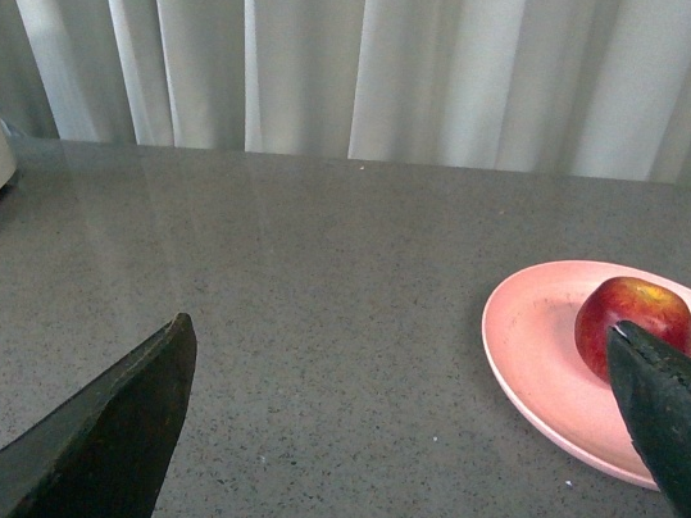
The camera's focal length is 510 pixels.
### how much left or right till im lined up with the plate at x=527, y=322
right 0.148 m

### gripper pushed 0.1 m where it points... still short of the apple?
yes

### Do we move right or left to line up with the apple?
right

### How much more forward travel do the fingers need to be level with the plate?
0.268 m

